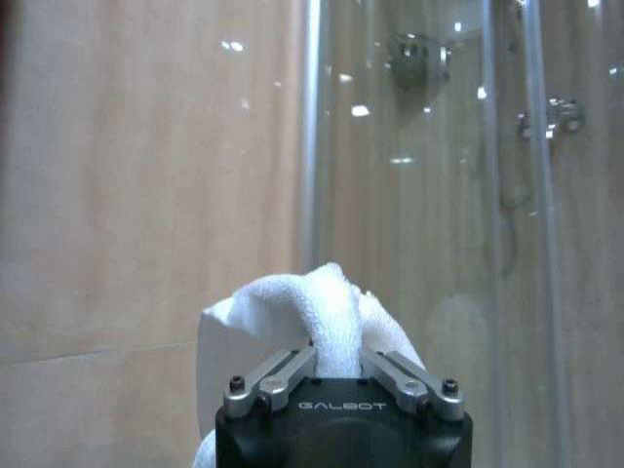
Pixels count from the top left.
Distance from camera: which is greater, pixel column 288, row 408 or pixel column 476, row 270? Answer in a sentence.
That would be pixel column 476, row 270.

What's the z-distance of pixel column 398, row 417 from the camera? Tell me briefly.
Looks like 12.0 centimetres.

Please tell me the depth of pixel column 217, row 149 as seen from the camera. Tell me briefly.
Depth: 52.4 centimetres.

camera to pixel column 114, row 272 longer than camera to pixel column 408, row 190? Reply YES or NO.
NO.

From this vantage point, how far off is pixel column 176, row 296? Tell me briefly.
45.3 centimetres or so.

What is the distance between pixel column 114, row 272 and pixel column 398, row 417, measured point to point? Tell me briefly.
Looks like 38.0 centimetres.

